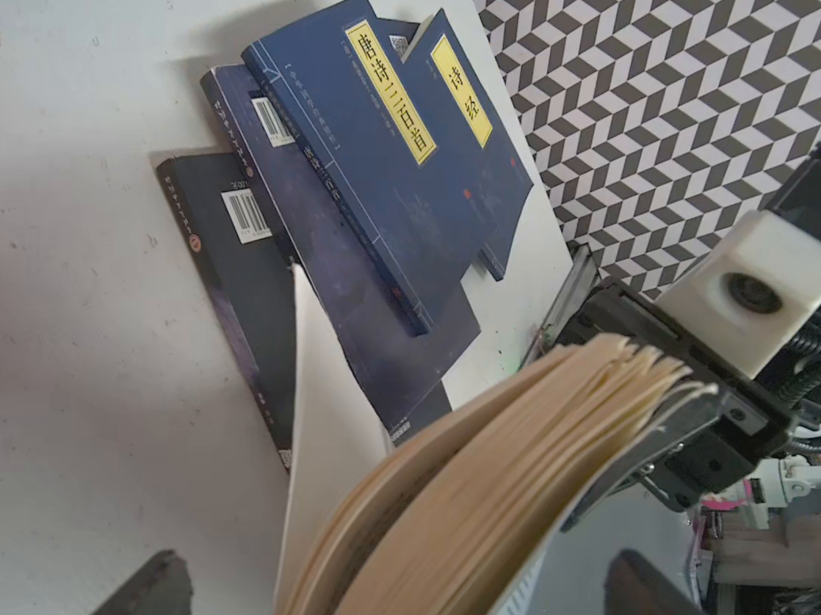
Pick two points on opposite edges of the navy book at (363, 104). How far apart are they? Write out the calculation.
Physical span ≈ 19.9 cm
Opposite edges: (308, 16), (467, 267)
Apparent span = √((467 - 308)² + (267 - 16)²) = 297 px
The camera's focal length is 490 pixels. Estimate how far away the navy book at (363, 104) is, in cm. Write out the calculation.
Depth = focal length · physical span / apparent span = 490 · 19.9 / 297 = 32.8 cm
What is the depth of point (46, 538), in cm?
19.6
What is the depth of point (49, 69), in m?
0.239
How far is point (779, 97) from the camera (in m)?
0.527
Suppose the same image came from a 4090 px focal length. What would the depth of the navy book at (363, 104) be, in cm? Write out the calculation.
Depth = focal length · physical span / apparent span = 4090 · 19.9 / 297 = 274.0 cm
